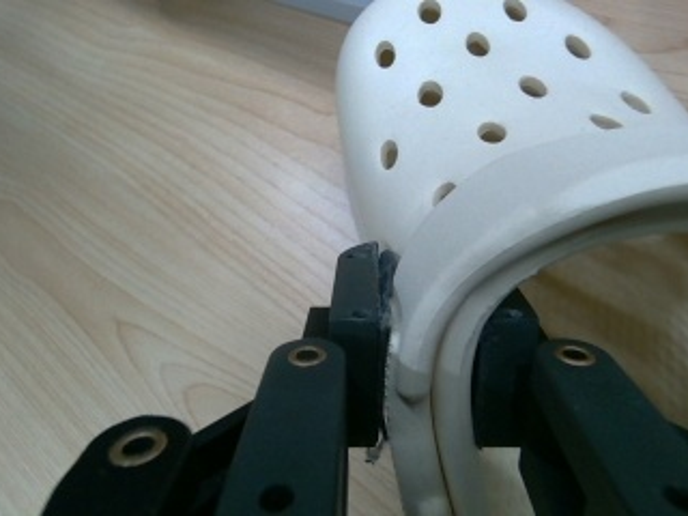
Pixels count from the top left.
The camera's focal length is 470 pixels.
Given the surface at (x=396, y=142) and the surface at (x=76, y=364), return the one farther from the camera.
the surface at (x=76, y=364)
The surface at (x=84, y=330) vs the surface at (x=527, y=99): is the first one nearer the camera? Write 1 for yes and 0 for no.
0
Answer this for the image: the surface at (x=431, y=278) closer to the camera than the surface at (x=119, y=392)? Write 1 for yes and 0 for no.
1
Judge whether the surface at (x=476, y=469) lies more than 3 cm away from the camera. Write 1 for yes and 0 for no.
1
